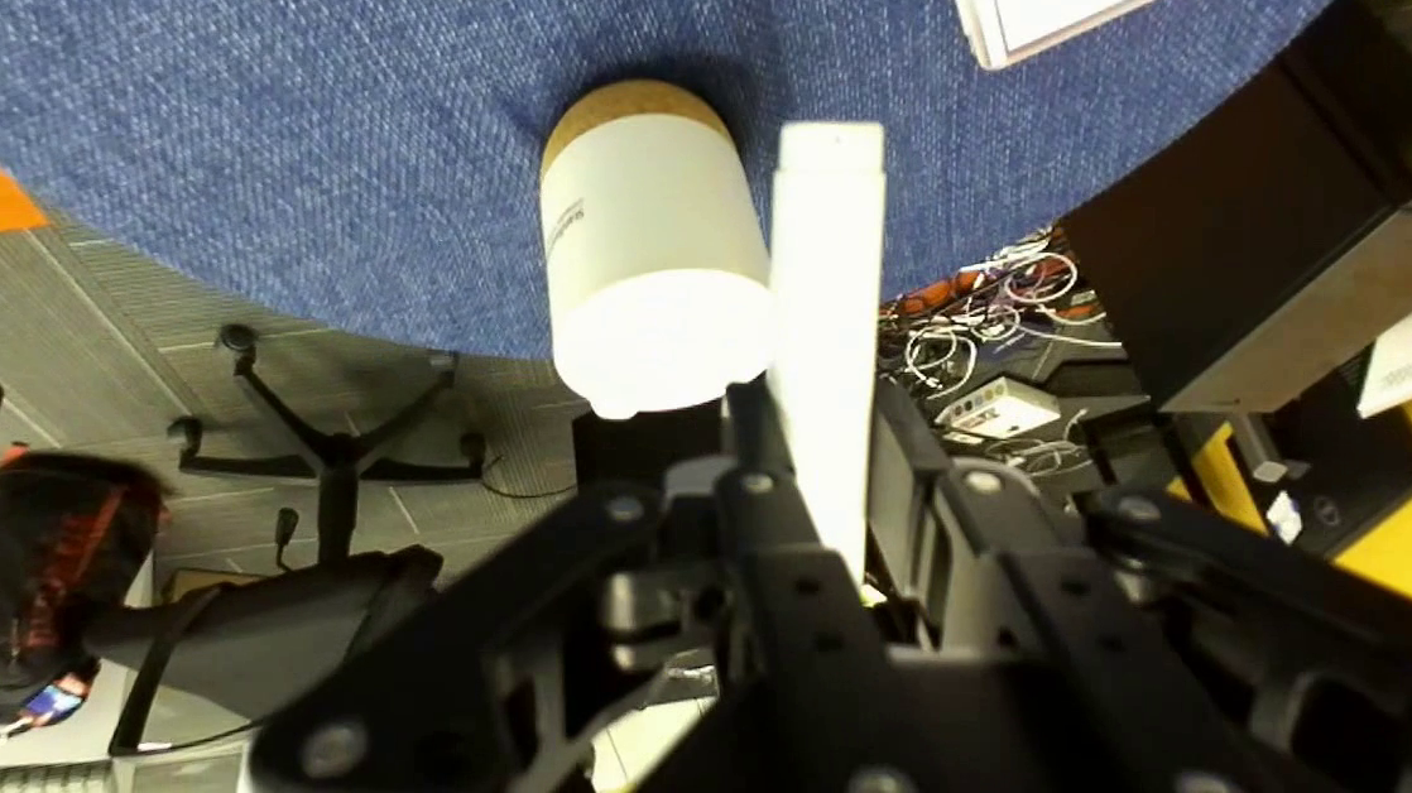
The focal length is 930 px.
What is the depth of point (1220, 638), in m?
0.11
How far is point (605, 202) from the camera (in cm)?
33.4
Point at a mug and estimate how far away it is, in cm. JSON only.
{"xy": [649, 220], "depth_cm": 32.4}
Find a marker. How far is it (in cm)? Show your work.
Location: (826, 250)
Edges: (772, 354), (874, 357)
Size in pixels = sqrt((874 - 772)^2 + (357 - 354)^2) = 102 px
Real size: about 1.6 cm
Depth = focal length * real size / size in pixels = 930 * 1.6 / 102 = 14.6 cm
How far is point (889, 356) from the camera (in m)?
2.03
